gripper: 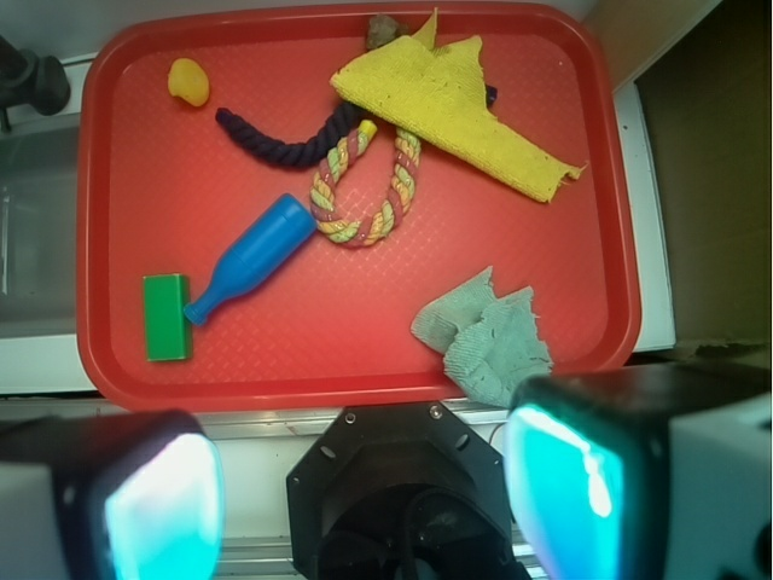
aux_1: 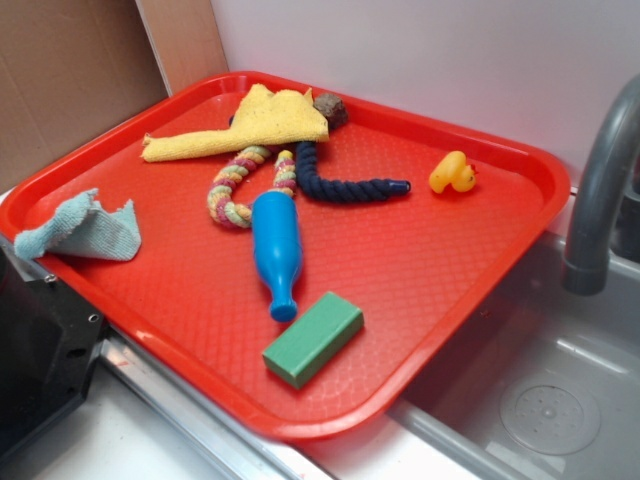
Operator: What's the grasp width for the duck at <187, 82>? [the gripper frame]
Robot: approx. 30 millimeters
